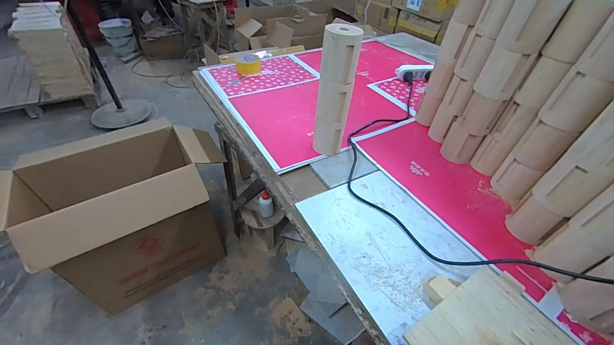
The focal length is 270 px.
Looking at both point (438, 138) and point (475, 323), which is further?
point (438, 138)

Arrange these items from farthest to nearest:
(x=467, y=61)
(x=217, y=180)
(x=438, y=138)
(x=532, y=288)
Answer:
(x=217, y=180), (x=438, y=138), (x=467, y=61), (x=532, y=288)

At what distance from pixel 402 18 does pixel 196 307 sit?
2721 mm

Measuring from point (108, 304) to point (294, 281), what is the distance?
0.684 meters

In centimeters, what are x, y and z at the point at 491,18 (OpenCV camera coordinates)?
(38.6, -32.2, 55.7)

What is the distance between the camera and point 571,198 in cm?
45.5

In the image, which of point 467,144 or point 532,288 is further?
point 467,144

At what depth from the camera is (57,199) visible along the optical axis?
0.880m

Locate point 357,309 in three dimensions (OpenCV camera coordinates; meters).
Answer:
(0.091, 0.244, 0.473)

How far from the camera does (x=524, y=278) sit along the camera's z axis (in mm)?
491

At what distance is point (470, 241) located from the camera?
1.842 ft

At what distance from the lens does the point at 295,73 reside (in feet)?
3.594

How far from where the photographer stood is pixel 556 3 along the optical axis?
460 mm

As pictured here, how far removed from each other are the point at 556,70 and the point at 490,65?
0.107 metres

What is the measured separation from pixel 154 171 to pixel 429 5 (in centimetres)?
238.1

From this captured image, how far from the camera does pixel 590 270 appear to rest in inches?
16.88

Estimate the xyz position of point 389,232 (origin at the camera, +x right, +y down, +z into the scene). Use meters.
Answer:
(0.171, 0.124, 0.551)

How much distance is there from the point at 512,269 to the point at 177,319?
1.100 metres

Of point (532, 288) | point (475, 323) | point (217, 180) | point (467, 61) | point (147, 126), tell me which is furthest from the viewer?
point (217, 180)

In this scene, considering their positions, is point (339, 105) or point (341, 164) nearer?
point (339, 105)

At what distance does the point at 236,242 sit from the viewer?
4.248ft

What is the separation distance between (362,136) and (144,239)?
785mm

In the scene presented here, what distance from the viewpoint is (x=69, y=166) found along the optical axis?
0.866m
